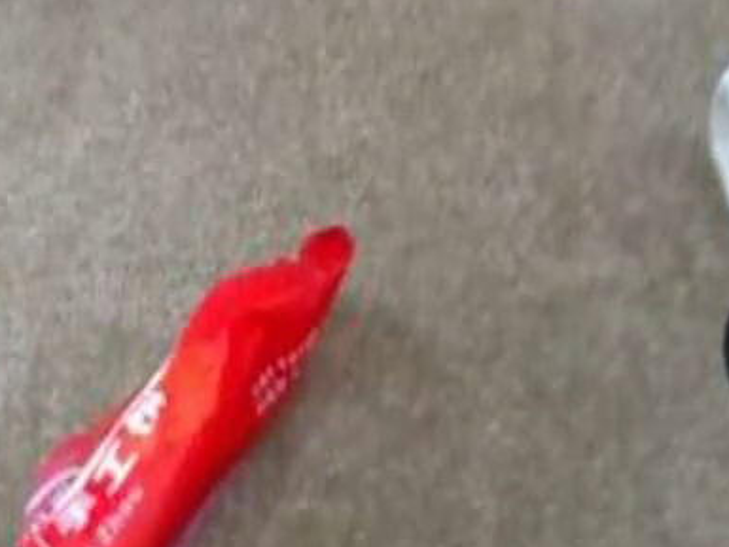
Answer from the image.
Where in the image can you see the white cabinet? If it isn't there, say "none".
none

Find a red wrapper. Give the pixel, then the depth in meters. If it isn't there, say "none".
(129, 515), 0.288 m

